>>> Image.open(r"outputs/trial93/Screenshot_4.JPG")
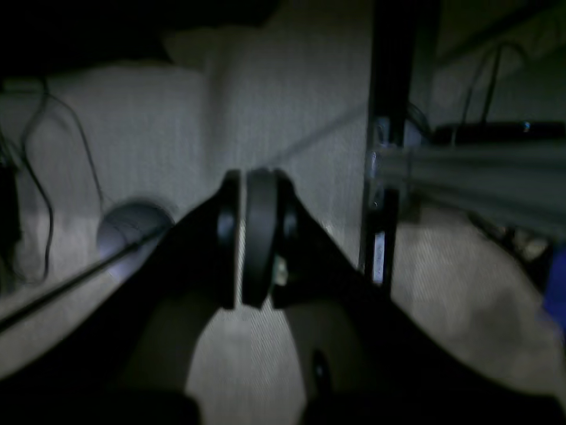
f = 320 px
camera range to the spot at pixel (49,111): 426 mm.
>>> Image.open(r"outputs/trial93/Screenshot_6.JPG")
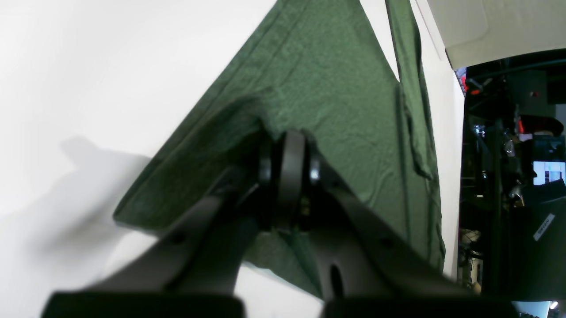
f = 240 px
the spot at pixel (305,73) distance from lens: 262 mm.
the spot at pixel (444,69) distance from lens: 670 mm.
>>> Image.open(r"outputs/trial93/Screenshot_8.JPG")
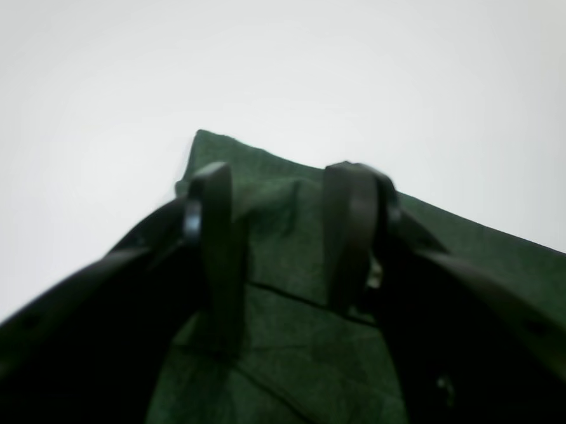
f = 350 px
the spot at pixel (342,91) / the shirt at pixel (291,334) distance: 145 mm.
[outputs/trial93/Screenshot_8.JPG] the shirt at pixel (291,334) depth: 164 mm.
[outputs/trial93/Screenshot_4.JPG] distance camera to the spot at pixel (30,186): 438 mm.
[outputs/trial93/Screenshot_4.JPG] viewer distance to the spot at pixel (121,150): 444 mm.
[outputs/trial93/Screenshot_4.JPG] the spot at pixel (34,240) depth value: 450 mm.
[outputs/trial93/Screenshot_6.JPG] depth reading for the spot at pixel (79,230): 129 mm.
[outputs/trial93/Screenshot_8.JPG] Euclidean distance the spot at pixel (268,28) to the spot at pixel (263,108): 55 mm.
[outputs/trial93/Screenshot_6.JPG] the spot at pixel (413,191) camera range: 457 mm.
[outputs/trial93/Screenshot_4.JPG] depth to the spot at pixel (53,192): 440 mm.
